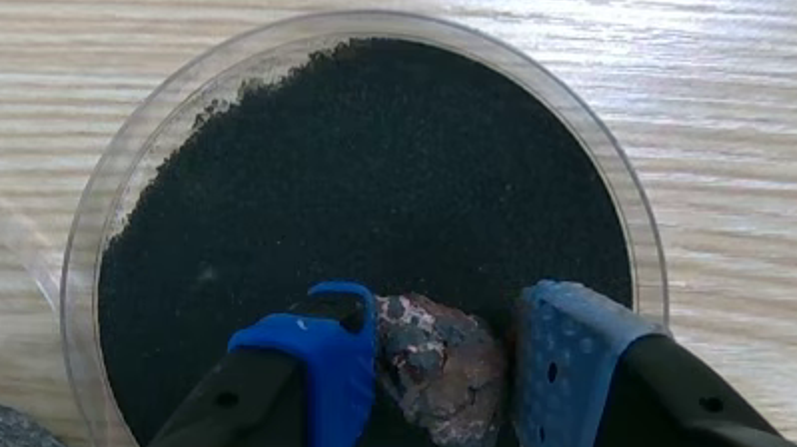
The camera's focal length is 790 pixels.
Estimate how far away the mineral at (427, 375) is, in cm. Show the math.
Real size ≈ 2.4 cm
Opposite edges: (378, 375), (504, 375)
Apparent size = 504 - 378 = 126 px
Depth = focal length × real size / apparent size = 790 × 2.4 / 126 = 15.0 cm
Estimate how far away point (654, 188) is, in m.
0.131
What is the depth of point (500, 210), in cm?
12.9
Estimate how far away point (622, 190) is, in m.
0.129
